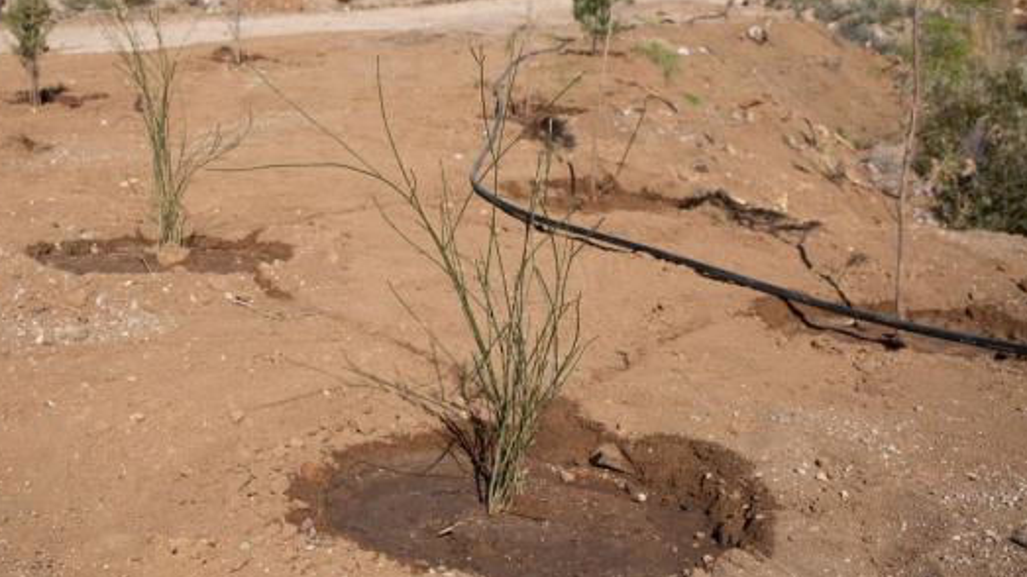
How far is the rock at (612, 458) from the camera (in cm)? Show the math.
Endpoints: (589, 457), (635, 469)
Real size: about 15.5 cm
Apparent size = sqrt((635 - 589)^2 + (469 - 457)^2) = 48 px
Focal length: about 950 px
Distance = focal length * real size / apparent size = 950 * 15.5 / 48 = 306.8 cm
